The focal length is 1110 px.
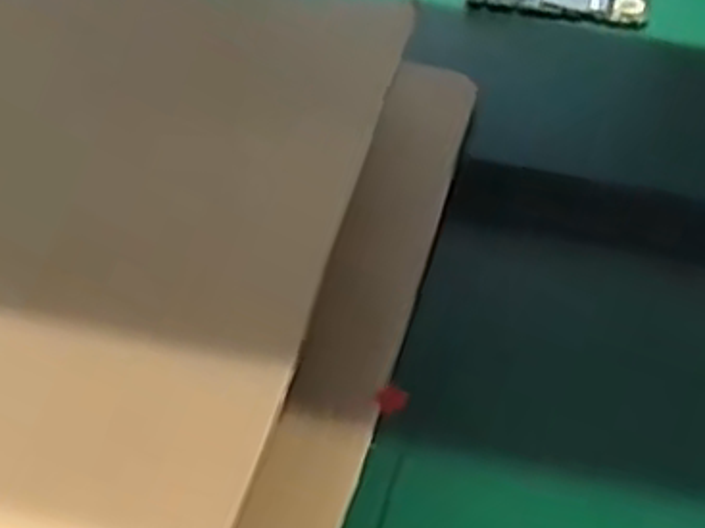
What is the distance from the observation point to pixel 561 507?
0.475m

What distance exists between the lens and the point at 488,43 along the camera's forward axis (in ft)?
2.485

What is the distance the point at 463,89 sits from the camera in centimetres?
65.8

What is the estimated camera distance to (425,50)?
0.755 m

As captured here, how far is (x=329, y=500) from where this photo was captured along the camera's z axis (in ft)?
1.547

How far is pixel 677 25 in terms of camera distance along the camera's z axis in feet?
2.460

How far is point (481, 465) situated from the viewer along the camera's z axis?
1.603 feet
